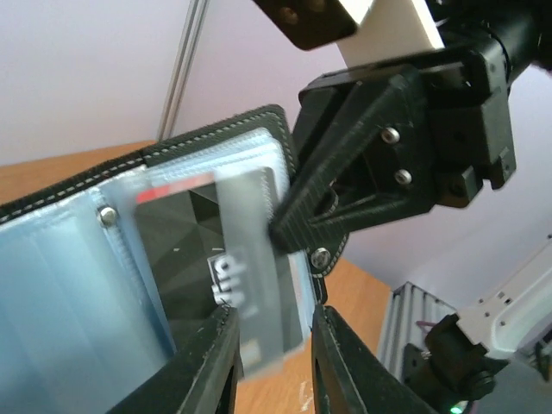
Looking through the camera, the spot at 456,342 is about 44 centimetres away.
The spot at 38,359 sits 11 centimetres from the camera.
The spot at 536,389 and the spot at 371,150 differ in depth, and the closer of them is the spot at 371,150.
